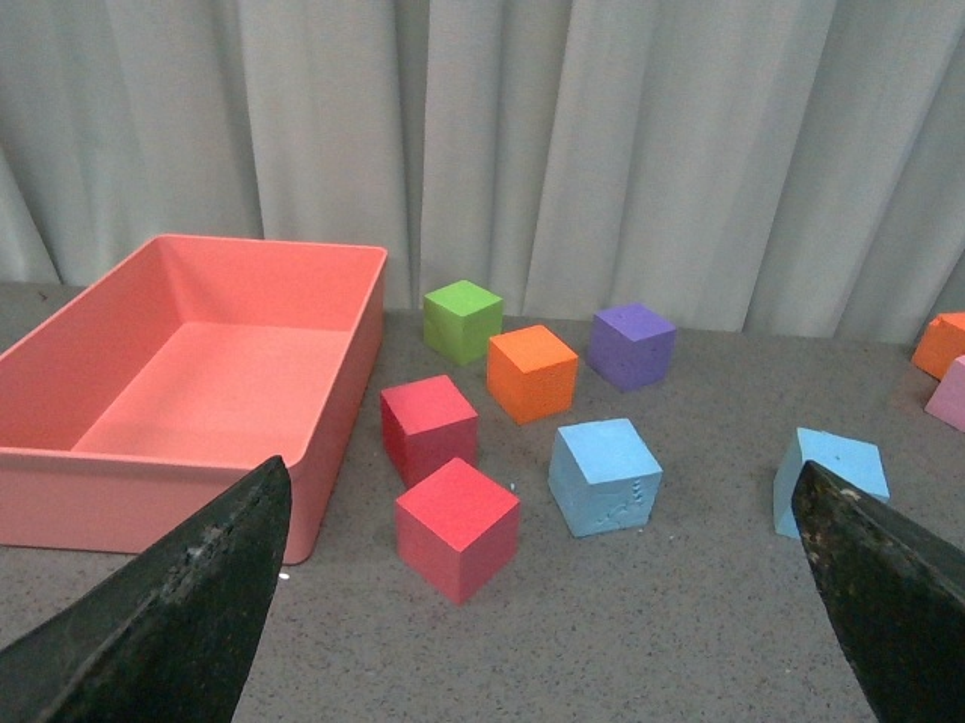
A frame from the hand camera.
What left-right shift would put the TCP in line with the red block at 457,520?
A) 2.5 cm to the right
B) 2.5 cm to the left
B)
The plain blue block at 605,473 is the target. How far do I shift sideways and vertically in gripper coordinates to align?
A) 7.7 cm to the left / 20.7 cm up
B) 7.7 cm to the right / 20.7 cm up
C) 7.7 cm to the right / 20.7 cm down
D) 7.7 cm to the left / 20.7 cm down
C)
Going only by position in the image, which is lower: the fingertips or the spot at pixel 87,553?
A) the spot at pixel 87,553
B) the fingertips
A)
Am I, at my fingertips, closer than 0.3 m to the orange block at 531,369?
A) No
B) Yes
A)
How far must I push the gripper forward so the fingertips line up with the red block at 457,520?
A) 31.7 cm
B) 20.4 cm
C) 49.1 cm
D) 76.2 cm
B)
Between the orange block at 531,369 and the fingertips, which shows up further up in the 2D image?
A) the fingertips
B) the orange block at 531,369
B)
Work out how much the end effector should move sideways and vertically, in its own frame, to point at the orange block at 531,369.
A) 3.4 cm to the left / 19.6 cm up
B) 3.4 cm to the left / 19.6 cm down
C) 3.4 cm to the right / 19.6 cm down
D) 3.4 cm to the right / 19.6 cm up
C)
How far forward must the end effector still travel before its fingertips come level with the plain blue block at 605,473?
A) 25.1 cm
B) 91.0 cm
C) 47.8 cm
A)
